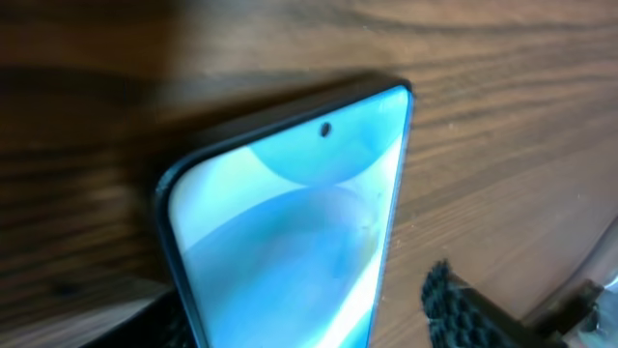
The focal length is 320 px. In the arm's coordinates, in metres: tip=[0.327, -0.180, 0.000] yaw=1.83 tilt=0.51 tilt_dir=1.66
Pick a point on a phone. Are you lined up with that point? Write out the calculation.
Phone: at (275, 199)
Spot straight below the gripper: (305, 284)
Gap right in the picture ≈ -0.008 m
Gap up in the picture ≈ 0.034 m
Picture right, in the arm's axes = (cos(yaw), sin(yaw)) = (cos(1.83), sin(1.83)) = (-0.256, 0.967)
Picture up, in the arm's axes = (-sin(yaw), cos(yaw)) = (-0.967, -0.256)
Move = gap right * picture right + gap up * picture up = -0.008 * (-0.256, 0.967) + 0.034 * (-0.967, -0.256) = (-0.031, -0.016) m
New position = tip + move = (0.327, -0.180) + (-0.031, -0.016) = (0.296, -0.196) m
Length of the move = sqrt((-0.031)^2 + (-0.016)^2) = 0.035 m
Lined up (within 0.02 m)? 0.035 >= 0.02, so no
